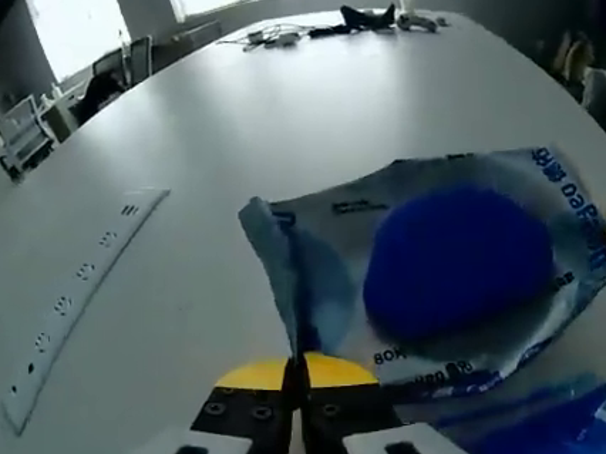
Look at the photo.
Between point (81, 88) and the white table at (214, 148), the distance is 3.08 meters.
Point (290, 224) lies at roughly 0.16 meters from the camera.
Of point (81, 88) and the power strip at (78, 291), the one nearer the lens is the power strip at (78, 291).
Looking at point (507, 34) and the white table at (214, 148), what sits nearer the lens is the white table at (214, 148).
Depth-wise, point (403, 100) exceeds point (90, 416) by 0.23 meters.
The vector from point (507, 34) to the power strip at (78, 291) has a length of 2.38 meters.
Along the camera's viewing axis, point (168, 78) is 0.74 meters out.
